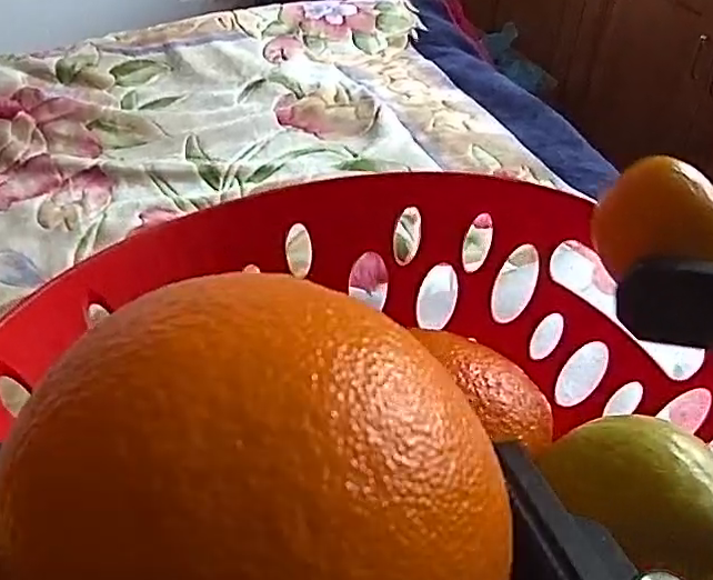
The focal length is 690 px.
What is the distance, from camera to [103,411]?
0.072m

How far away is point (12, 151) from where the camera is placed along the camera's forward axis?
83.3 cm

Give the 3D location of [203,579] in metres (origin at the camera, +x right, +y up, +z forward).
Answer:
(-0.015, -0.029, 0.063)

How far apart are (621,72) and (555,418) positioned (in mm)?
1450

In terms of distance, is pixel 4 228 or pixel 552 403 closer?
pixel 552 403

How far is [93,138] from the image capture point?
2.873 feet

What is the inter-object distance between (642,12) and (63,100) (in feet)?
3.988

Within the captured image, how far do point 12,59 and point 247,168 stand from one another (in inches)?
19.98

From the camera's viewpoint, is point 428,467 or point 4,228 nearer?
point 428,467

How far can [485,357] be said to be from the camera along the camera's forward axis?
0.705ft

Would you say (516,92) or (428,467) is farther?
(516,92)

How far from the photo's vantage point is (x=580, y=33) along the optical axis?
5.055 feet

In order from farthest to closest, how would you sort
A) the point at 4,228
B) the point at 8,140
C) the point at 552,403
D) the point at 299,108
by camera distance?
the point at 299,108 → the point at 8,140 → the point at 4,228 → the point at 552,403

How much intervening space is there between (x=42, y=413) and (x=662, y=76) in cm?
155.4

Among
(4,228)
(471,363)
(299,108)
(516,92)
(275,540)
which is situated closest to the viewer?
(275,540)

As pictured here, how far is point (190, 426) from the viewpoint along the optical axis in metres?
0.070

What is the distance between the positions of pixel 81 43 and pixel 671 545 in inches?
45.92

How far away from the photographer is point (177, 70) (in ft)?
3.347

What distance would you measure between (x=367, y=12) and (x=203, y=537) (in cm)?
126.9

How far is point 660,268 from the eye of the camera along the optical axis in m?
0.129

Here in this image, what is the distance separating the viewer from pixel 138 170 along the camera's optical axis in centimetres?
83.7

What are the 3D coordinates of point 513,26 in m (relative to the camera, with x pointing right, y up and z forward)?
(0.447, 0.709, 1.736)

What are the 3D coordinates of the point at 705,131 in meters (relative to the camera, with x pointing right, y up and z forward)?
(0.761, 0.326, 1.301)
